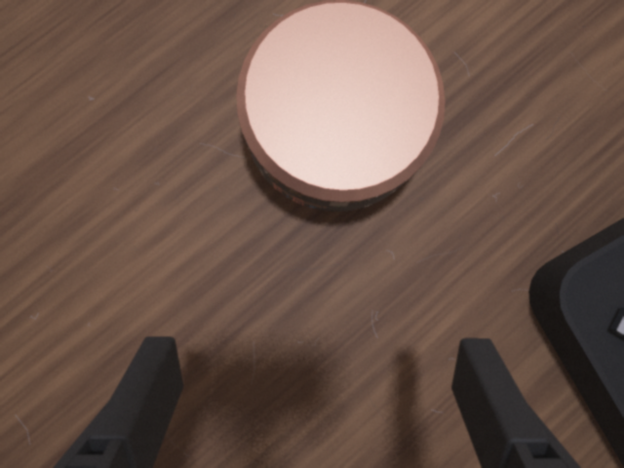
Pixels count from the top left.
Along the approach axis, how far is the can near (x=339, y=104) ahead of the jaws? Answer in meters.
0.073 m.
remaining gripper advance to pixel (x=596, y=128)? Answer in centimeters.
11.1 cm.
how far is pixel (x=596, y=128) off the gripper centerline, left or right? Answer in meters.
0.137 m to the right.
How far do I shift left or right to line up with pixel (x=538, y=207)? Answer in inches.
4.2 in to the right.
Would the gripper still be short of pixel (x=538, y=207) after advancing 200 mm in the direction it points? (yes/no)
No.
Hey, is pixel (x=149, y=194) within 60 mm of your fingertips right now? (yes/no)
No.
